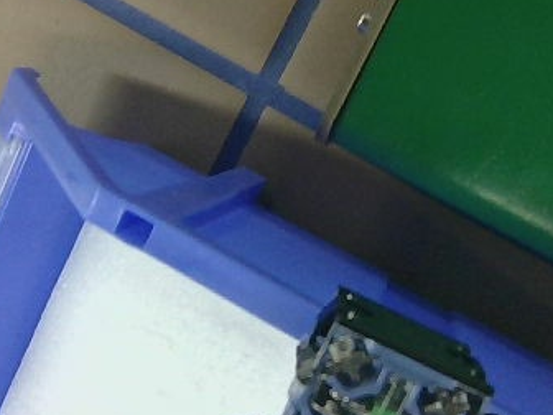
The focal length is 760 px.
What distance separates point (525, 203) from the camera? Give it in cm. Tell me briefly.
Looks like 27.1 centimeters.
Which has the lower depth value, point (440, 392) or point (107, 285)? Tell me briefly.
Should be point (440, 392).
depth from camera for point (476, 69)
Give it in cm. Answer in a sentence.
The camera is 26.9 centimeters from point (476, 69).
